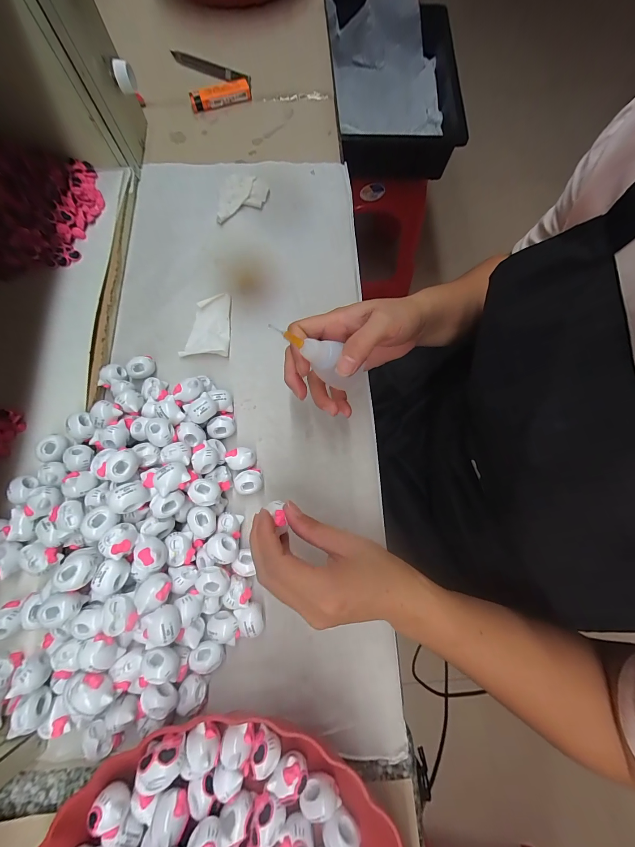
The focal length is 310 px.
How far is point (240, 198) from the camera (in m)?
0.365
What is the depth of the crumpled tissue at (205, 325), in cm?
32.5
